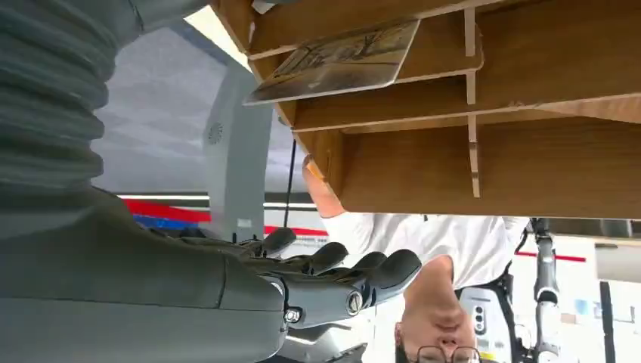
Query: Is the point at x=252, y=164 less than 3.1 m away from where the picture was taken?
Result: yes
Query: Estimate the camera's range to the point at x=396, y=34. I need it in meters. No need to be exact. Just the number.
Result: 0.12
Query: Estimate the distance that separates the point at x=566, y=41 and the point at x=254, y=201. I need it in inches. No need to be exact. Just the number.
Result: 49
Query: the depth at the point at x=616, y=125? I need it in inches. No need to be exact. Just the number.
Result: 8
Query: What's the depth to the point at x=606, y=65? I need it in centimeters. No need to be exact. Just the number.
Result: 13
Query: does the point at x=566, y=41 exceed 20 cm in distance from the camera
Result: no
